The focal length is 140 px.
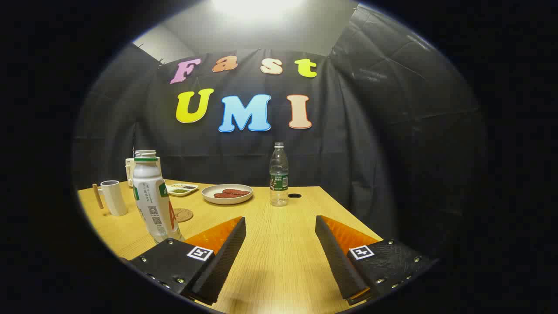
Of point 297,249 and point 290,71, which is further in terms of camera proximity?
point 290,71

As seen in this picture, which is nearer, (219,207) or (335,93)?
(219,207)

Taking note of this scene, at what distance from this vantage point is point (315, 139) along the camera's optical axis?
92.5 centimetres

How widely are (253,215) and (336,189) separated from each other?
67.8 cm

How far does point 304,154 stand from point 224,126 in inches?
22.23

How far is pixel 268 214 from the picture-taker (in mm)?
378

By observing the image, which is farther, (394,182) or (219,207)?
(394,182)

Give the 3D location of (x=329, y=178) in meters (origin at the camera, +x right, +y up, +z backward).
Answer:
(0.310, -0.117, -0.900)

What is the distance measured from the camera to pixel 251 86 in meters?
0.873

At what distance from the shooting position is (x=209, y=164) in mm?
855

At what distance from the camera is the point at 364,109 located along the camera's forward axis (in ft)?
2.432

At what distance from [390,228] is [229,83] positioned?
151.1 cm

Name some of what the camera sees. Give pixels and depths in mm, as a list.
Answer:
- tabletop [279,262]: 168 mm

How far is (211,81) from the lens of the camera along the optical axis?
84.0 cm

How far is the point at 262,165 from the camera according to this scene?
892 mm

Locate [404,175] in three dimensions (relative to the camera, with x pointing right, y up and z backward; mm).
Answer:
(610, -74, -518)

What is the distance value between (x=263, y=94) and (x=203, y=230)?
956 millimetres

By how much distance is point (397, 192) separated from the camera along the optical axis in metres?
0.555
